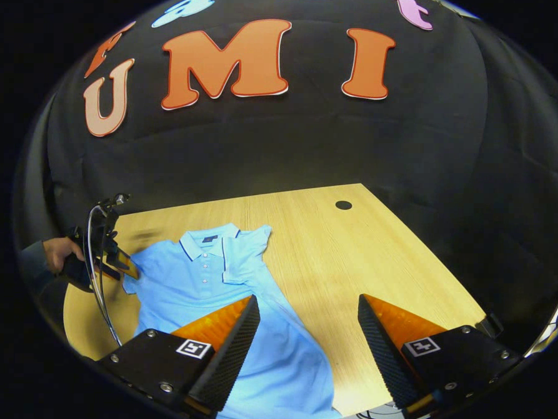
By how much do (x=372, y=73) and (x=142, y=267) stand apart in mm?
840

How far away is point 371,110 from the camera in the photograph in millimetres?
478

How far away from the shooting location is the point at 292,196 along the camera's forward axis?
653mm

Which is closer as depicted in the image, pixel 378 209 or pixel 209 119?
pixel 209 119

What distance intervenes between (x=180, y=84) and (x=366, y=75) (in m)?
0.509

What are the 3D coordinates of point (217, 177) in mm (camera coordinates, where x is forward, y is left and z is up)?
(604, 196, 114)

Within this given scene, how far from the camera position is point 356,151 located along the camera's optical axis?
0.580 m

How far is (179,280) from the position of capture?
1.176 feet

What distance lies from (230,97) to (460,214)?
2.763 feet

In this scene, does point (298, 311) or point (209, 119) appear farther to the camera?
point (209, 119)

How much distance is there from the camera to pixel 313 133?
53.0 cm

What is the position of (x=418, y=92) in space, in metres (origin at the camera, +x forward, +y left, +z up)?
(0.415, -0.425, 0.432)

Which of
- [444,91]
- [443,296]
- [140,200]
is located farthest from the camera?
[140,200]

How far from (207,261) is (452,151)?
2.647 feet

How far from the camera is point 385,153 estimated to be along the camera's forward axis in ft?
1.918

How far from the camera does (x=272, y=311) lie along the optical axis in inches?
11.50

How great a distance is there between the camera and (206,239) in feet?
1.569

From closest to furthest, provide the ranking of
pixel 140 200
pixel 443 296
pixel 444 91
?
pixel 443 296
pixel 444 91
pixel 140 200

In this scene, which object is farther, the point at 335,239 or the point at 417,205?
the point at 417,205

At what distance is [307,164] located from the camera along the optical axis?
608mm

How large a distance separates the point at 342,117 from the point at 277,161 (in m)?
0.243

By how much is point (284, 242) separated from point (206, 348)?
39.5cm

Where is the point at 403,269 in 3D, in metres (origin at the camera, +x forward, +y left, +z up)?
(0.336, -0.253, -0.141)
